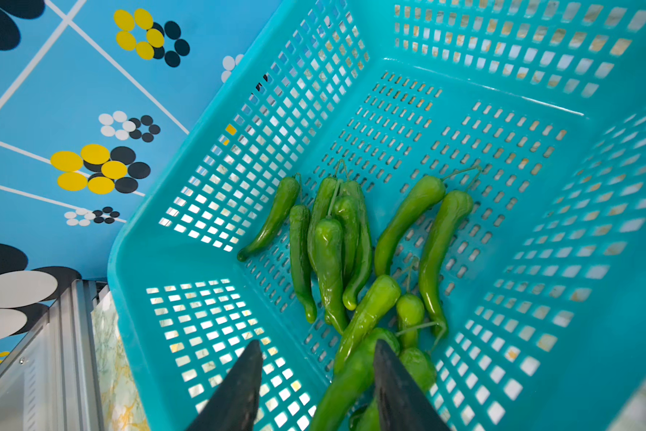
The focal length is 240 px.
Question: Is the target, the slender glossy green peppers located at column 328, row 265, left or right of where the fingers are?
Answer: Right

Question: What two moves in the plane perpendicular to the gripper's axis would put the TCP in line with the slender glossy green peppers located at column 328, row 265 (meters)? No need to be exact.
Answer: Right: 0.02 meters / down: 0.03 meters

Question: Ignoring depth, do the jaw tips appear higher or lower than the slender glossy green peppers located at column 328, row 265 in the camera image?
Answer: Lower

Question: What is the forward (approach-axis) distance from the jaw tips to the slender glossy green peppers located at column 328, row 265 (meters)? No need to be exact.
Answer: 0.10 meters

